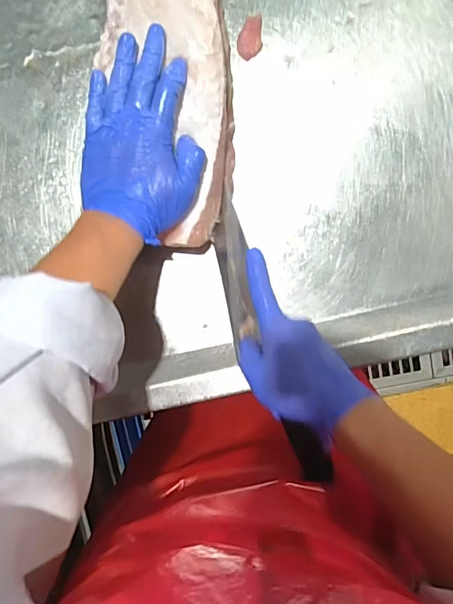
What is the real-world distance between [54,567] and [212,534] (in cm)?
11.5

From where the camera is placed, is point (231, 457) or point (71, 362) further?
point (231, 457)

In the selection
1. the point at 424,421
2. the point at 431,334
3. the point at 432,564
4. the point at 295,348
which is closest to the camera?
the point at 432,564

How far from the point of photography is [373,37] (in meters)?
0.43

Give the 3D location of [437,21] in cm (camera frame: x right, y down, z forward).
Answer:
(20.4, -27.1, 43.0)

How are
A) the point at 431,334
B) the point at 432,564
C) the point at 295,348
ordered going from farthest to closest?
the point at 431,334
the point at 295,348
the point at 432,564

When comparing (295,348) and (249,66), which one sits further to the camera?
(249,66)

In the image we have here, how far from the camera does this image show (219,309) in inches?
18.44

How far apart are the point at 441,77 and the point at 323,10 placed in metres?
0.13

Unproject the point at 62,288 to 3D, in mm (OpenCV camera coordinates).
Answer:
(-106, -9, 288)

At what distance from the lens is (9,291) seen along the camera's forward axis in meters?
0.29

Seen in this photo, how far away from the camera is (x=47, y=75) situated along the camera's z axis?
45.6cm

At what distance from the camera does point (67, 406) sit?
29.0 cm

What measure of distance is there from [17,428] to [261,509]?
183 millimetres

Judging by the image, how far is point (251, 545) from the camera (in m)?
0.30

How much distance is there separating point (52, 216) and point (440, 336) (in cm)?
41.3

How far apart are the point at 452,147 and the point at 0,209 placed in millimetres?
465

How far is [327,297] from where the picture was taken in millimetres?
459

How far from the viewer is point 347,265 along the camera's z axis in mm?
454

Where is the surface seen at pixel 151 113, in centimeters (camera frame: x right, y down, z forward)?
(-6.4, -16.1, 37.9)

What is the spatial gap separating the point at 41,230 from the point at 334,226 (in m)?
0.31

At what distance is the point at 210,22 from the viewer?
0.39m
